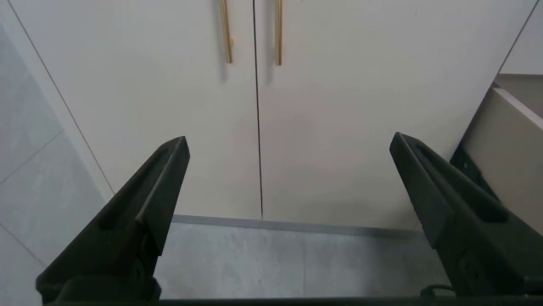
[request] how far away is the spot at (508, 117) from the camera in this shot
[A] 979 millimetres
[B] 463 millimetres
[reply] B
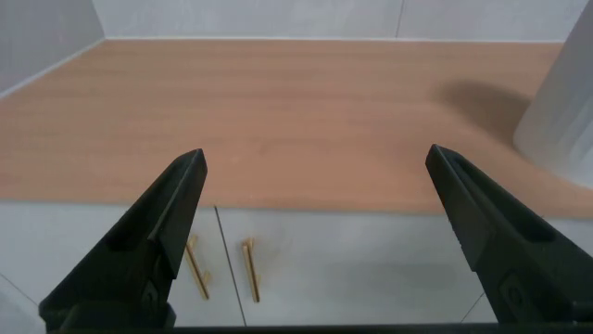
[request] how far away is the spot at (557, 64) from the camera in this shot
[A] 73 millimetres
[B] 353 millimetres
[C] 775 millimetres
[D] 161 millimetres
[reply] B
